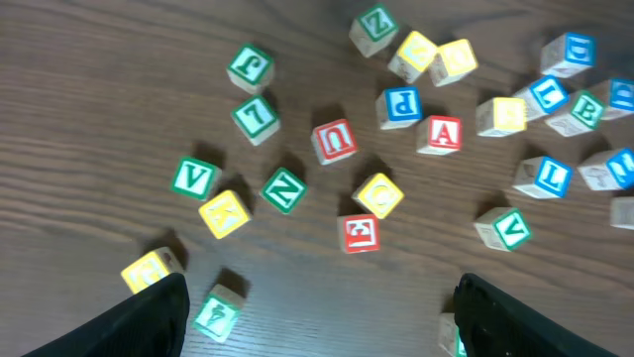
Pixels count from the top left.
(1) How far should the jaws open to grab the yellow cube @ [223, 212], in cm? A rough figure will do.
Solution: About 3 cm
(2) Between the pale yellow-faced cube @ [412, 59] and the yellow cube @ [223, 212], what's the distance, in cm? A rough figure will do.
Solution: About 21 cm
